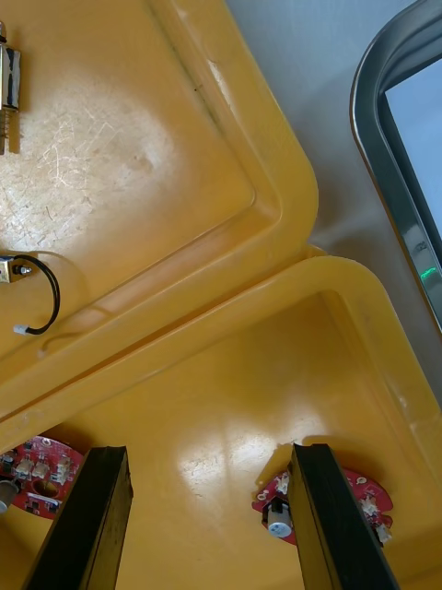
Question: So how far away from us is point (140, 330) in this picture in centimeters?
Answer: 15.8

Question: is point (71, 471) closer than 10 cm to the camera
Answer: nope

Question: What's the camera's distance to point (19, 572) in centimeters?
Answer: 28.6

